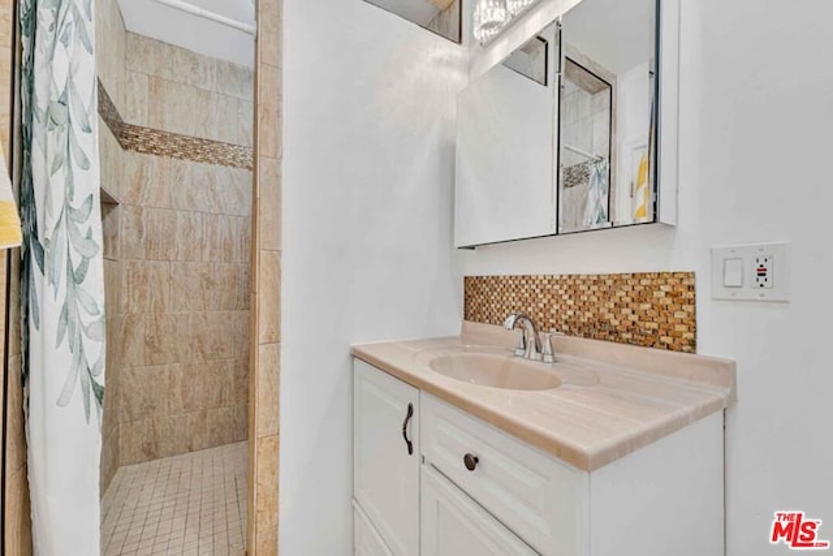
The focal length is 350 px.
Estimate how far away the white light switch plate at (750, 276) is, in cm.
77.9
